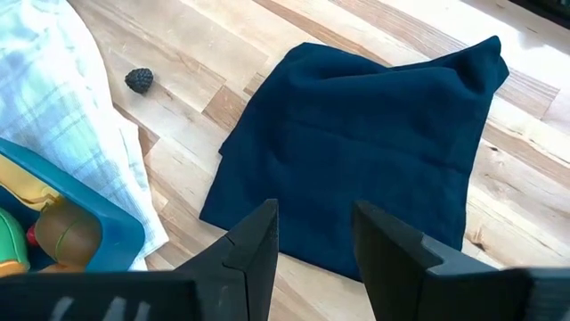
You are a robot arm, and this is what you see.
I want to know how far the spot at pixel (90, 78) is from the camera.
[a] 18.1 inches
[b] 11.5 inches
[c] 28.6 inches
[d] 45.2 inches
[b]
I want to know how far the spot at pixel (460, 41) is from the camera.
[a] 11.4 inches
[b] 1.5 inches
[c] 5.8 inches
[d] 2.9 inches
[a]
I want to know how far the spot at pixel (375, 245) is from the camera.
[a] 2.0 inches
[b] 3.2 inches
[b]
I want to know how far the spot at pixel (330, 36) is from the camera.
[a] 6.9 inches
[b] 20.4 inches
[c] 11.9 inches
[c]
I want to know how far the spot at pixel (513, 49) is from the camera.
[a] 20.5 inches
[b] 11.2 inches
[b]
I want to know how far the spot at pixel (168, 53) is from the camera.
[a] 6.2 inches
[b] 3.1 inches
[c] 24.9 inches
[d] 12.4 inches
[d]
